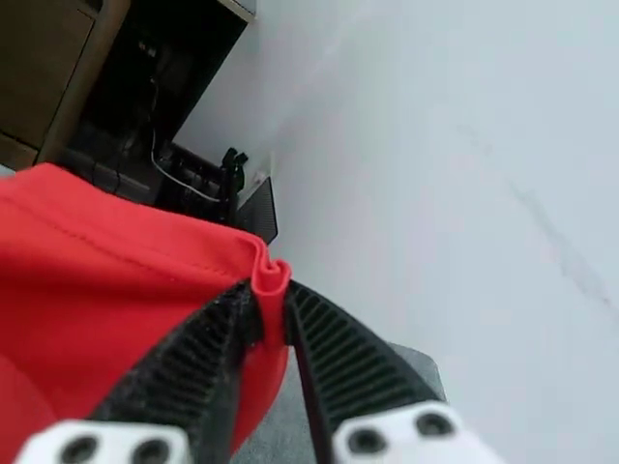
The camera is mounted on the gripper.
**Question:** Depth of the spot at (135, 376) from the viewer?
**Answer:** 9.0 cm

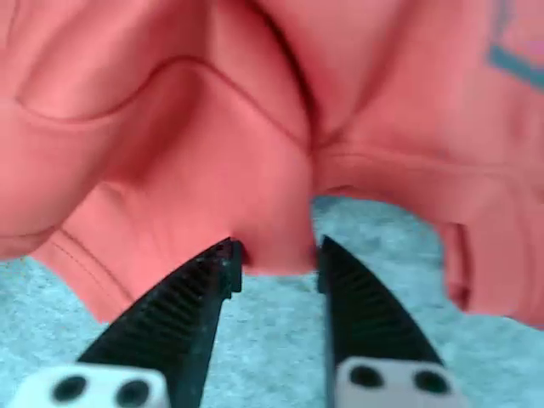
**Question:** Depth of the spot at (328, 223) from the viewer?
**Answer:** 17.1 cm

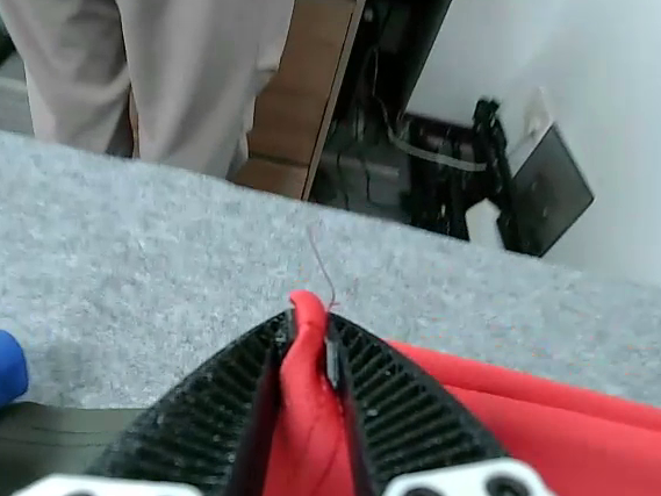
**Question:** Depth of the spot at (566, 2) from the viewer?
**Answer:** 103.8 cm

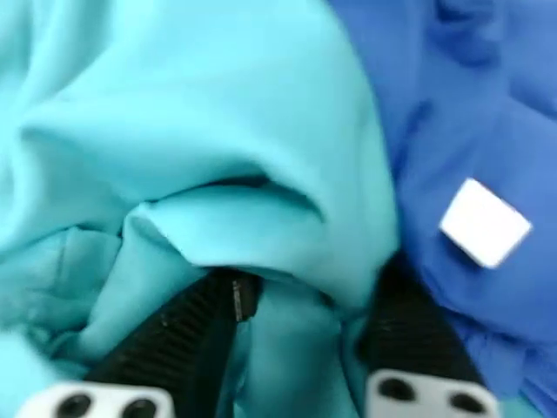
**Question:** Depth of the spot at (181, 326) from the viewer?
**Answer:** 9.6 cm

